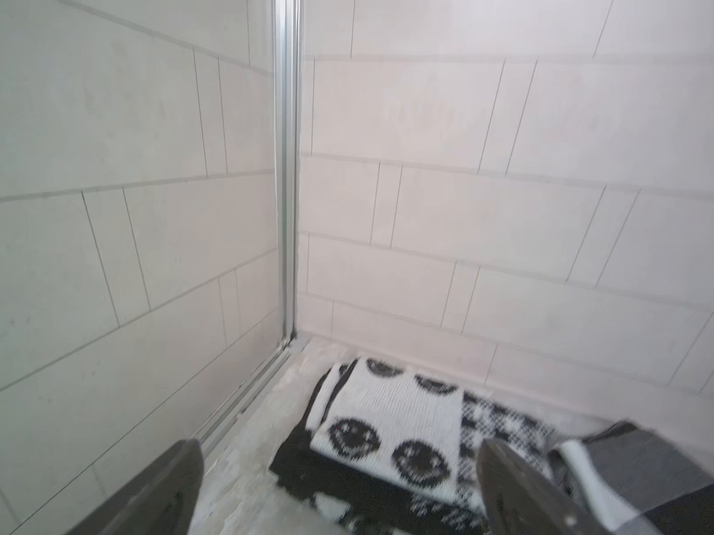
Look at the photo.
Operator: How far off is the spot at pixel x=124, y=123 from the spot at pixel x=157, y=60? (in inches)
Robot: roughly 2.6 in
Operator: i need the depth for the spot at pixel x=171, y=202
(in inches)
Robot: roughly 12.6 in
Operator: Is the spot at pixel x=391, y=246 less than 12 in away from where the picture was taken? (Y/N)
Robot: N
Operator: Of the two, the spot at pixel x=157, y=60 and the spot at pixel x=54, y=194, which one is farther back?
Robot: the spot at pixel x=157, y=60
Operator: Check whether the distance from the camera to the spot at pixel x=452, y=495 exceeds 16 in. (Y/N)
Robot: N
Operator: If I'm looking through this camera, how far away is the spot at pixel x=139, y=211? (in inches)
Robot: roughly 11.4 in
